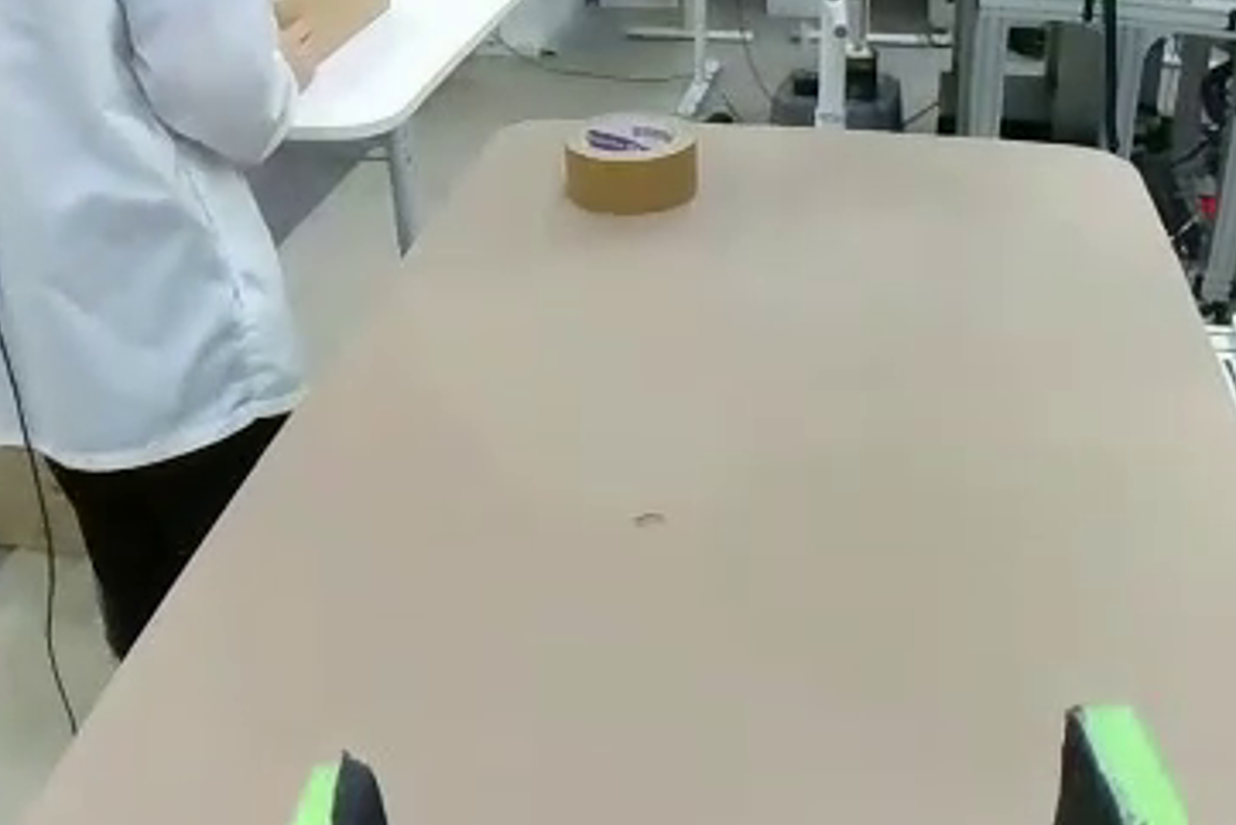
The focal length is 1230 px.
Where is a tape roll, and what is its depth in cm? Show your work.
Pixel: (628, 166)
Edge pixels: (566, 166), (696, 166)
Span in pixels = 696 − 566 = 130 px
Actual span ≈ 10.4 cm
Distance = focal length × actual span ÷ span in pixels = 1230 × 10.4 ÷ 130 = 98.4 cm
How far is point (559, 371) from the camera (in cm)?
78.5
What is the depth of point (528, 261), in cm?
90.4
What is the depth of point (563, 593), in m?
0.617
